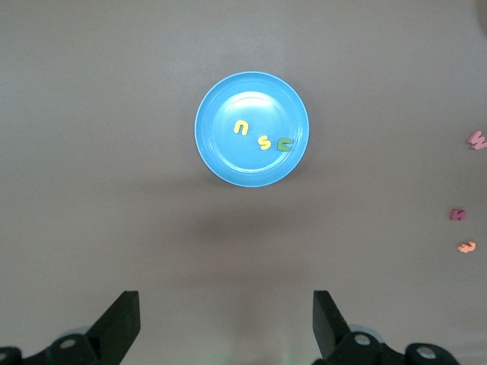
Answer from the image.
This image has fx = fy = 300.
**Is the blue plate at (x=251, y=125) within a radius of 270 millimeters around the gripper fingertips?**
no

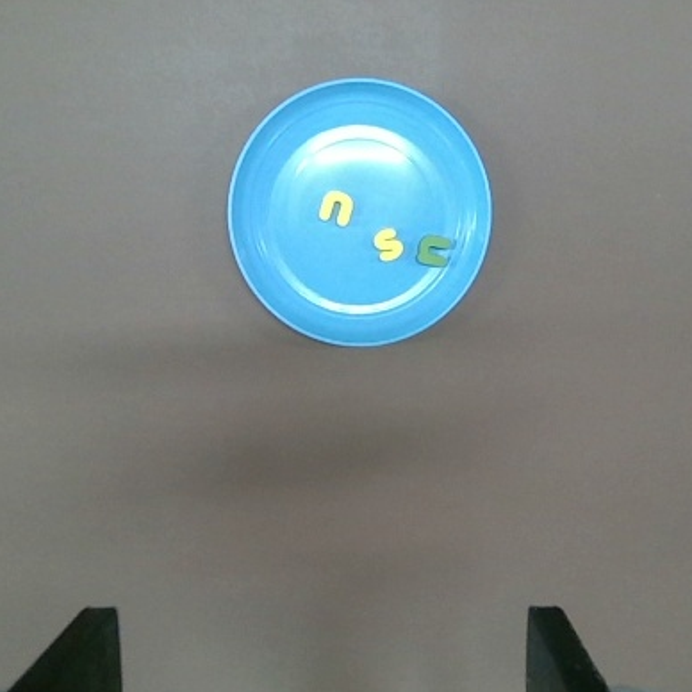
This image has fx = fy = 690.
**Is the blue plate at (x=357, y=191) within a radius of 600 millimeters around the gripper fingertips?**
yes

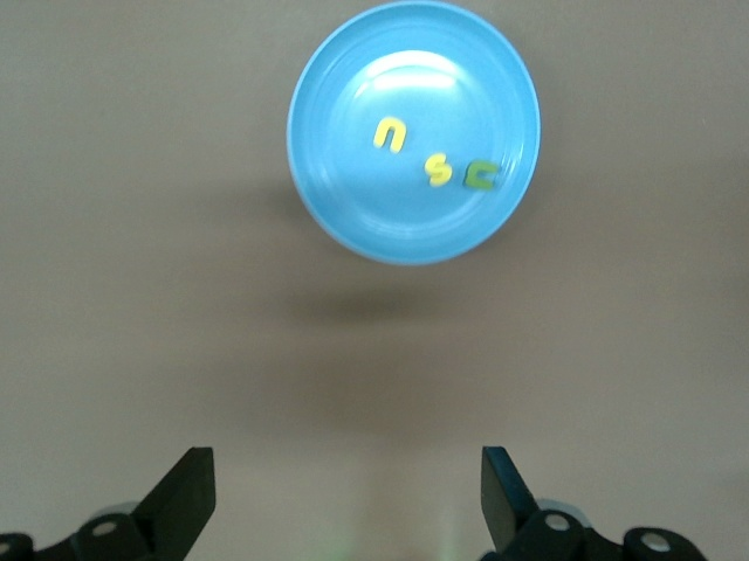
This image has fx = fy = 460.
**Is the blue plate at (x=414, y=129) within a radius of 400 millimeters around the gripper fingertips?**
yes

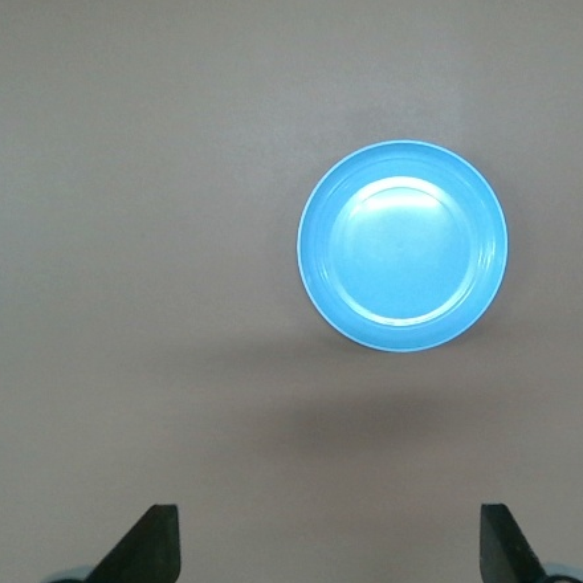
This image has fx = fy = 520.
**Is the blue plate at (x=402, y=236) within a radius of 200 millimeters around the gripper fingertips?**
no

